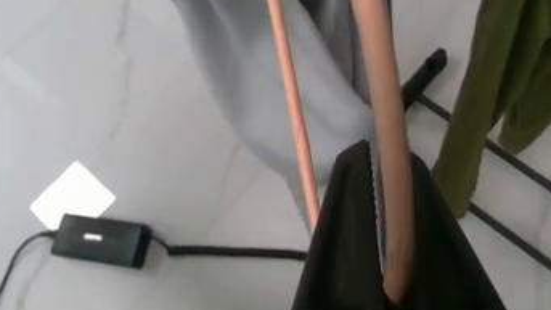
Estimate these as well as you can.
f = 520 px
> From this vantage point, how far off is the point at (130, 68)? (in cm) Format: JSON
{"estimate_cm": 140.8}
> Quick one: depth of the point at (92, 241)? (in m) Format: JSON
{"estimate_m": 1.182}
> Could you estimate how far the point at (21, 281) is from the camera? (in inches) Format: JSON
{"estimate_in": 48.0}
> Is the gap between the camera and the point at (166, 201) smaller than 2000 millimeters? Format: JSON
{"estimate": true}
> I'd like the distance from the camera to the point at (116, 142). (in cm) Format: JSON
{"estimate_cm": 132.3}
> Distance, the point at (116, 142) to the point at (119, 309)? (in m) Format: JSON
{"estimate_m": 0.406}
